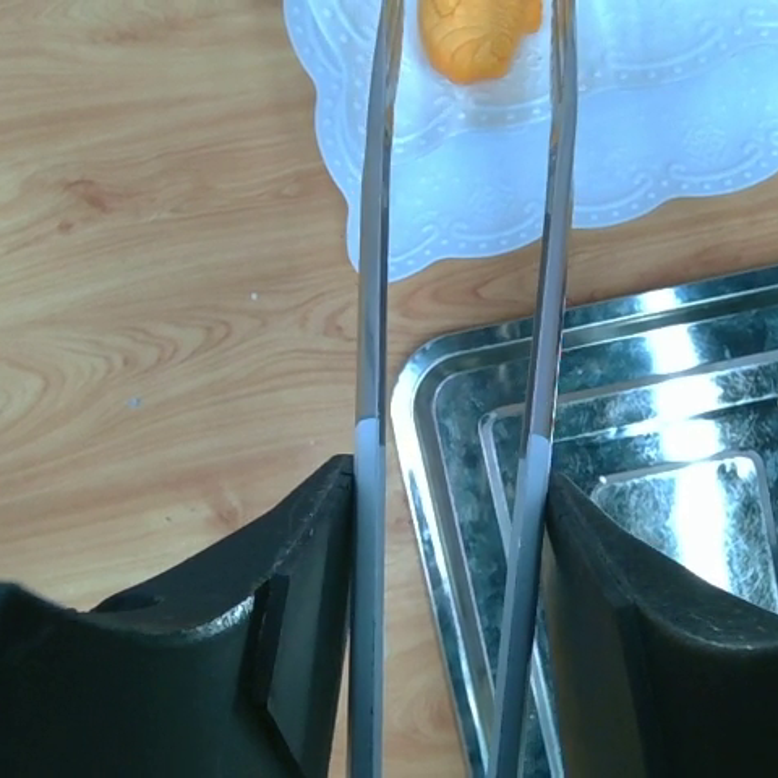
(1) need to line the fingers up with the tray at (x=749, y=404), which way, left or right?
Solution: right
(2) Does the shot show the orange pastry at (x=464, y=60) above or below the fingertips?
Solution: above
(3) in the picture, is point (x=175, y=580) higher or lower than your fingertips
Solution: lower
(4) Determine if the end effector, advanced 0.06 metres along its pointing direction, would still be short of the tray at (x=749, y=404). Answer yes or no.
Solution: yes
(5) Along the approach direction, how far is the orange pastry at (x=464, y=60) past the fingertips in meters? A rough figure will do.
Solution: 0.24 metres
